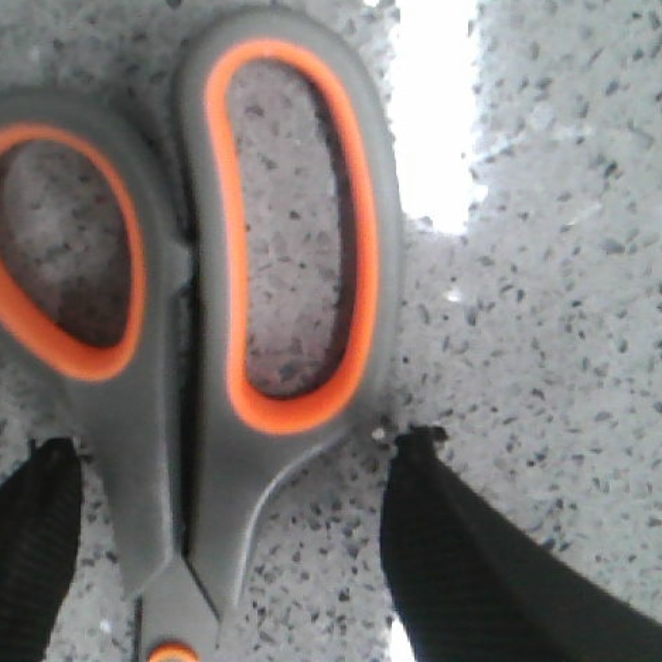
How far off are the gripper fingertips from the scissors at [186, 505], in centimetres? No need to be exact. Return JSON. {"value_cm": 2}
